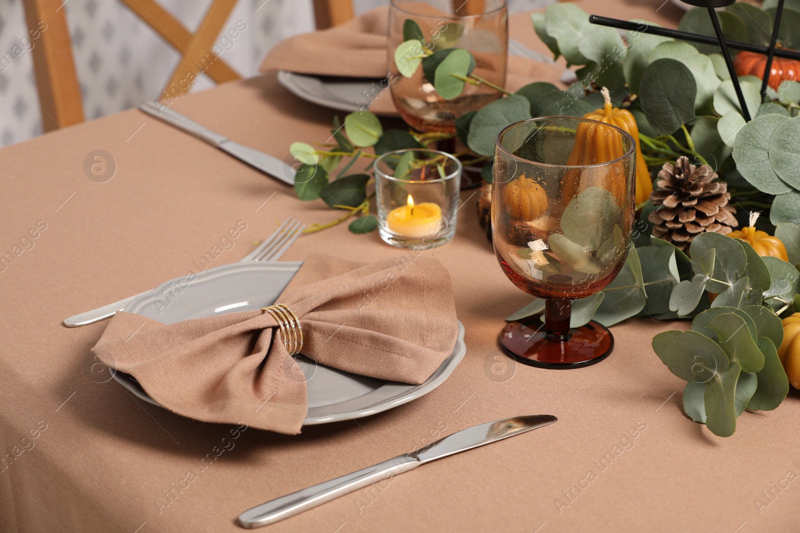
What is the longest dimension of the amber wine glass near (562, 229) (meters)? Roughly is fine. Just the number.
0.16
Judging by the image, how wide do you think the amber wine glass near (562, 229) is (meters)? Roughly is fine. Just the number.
0.09
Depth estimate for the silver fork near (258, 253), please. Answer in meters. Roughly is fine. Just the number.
0.87
